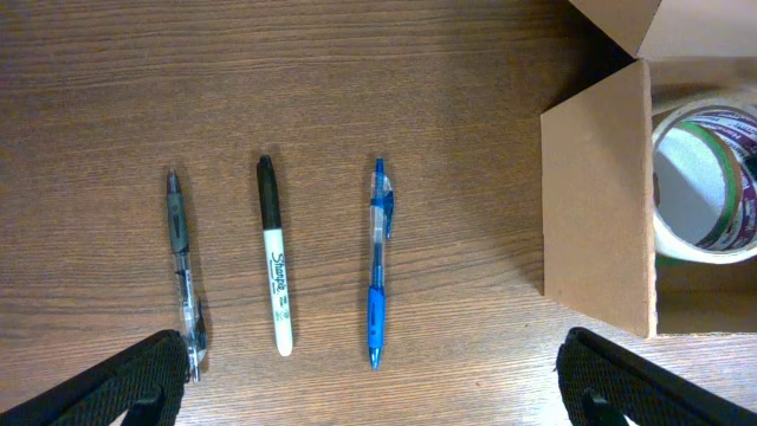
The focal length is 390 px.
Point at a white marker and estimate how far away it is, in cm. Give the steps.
Position in the image: (266, 178)
Edges: (264, 155), (286, 355)
Size in the image = sqrt((286 - 264)^2 + (355 - 155)^2) = 201 px
True size: about 13.7 cm
Depth = focal length * true size / size in the image = 390 * 13.7 / 201 = 26.6 cm
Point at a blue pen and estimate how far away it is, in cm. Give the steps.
Position in the image: (382, 194)
Edges: (377, 368), (383, 164)
Size in the image = sqrt((383 - 377)^2 + (368 - 164)^2) = 204 px
True size: about 14.1 cm
Depth = focal length * true size / size in the image = 390 * 14.1 / 204 = 27.0 cm
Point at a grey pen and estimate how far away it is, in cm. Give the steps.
Position in the image: (191, 309)
Edges: (170, 169), (199, 372)
Size in the image = sqrt((199 - 170)^2 + (372 - 169)^2) = 205 px
True size: about 14.1 cm
Depth = focal length * true size / size in the image = 390 * 14.1 / 205 = 26.8 cm
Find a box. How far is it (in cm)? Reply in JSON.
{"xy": [690, 37], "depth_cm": 18.1}
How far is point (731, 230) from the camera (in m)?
0.223
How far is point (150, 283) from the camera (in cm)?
26.4
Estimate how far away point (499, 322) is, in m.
0.274
